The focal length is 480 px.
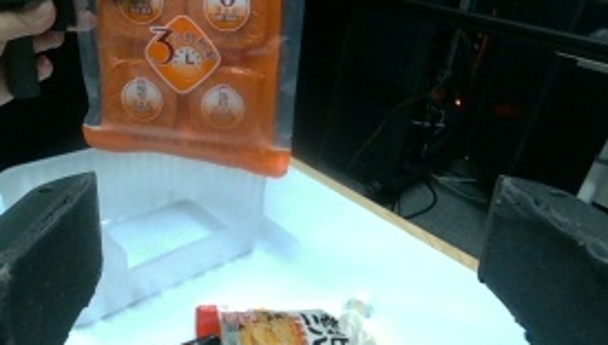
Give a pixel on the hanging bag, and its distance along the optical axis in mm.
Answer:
[189,56], 374 mm

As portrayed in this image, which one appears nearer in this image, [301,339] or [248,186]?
[301,339]

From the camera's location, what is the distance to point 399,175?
6.288ft

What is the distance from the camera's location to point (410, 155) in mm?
1947

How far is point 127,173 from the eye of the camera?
50.8cm

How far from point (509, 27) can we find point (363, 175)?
2.694 ft

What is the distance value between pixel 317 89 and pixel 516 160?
70.4cm

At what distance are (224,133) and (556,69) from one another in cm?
145.8

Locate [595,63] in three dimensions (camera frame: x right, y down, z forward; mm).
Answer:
(587, -222, 1060)

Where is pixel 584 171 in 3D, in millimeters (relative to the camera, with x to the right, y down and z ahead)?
(1062, -3, 1983)

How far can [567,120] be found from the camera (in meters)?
1.960

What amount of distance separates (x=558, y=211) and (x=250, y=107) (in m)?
0.321

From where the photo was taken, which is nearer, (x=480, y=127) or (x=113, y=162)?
(x=113, y=162)

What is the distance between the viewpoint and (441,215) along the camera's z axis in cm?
193.2

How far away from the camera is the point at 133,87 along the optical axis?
38.2 cm

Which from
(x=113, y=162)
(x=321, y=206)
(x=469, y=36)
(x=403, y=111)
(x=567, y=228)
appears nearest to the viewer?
(x=567, y=228)

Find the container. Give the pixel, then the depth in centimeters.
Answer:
[160,231], 51.7 centimeters

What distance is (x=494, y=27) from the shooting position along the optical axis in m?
1.135

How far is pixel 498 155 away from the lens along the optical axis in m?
1.982
